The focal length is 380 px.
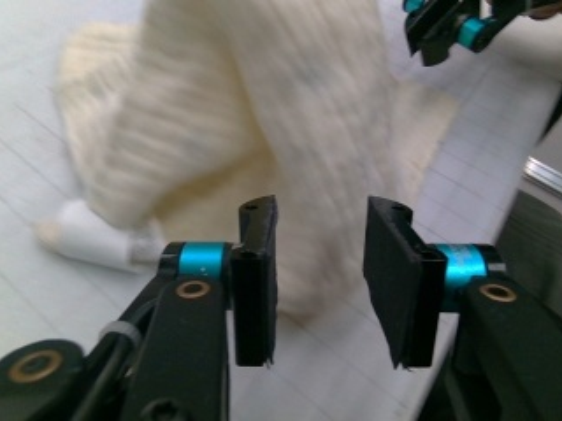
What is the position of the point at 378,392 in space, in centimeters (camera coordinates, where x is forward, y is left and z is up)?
(14.0, -3.6, -6.7)

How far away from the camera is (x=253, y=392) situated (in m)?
0.136

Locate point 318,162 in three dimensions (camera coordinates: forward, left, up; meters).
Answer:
(0.131, -0.013, 0.017)

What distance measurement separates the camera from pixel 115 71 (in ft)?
0.759

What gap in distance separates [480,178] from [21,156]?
0.241m

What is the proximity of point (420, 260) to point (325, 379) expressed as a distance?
0.087 metres

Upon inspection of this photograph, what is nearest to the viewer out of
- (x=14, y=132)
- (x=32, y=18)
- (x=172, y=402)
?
(x=172, y=402)

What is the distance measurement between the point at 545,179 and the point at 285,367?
3.749 feet

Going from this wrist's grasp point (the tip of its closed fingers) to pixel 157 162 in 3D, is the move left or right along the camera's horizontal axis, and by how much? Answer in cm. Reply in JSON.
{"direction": "left", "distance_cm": 6.0}

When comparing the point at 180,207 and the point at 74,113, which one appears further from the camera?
the point at 74,113

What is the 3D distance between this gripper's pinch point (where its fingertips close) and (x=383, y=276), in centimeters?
2.8

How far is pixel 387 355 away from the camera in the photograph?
0.488 feet

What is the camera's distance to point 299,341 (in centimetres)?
14.8

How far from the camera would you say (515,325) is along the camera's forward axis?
61mm

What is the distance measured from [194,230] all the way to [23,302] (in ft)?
0.227

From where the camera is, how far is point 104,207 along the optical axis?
0.519 feet

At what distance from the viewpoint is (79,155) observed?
0.191m

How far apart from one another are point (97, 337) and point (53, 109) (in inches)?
5.33

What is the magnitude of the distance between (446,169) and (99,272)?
0.184 meters

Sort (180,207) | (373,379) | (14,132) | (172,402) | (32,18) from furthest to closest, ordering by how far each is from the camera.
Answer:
(32,18) → (14,132) → (180,207) → (373,379) → (172,402)

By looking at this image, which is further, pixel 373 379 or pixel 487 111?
pixel 487 111

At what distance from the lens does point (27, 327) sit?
0.140 m

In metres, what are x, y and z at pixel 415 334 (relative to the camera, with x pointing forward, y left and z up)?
(0.076, -0.027, -0.025)

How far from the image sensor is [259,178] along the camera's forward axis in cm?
16.0

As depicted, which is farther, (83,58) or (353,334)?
(83,58)

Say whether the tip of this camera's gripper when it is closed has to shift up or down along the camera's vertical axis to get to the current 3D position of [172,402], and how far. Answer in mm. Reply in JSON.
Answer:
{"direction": "down", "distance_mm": 16}

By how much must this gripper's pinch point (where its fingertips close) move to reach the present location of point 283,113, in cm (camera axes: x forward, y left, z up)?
(2.5, 1.0, 4.3)
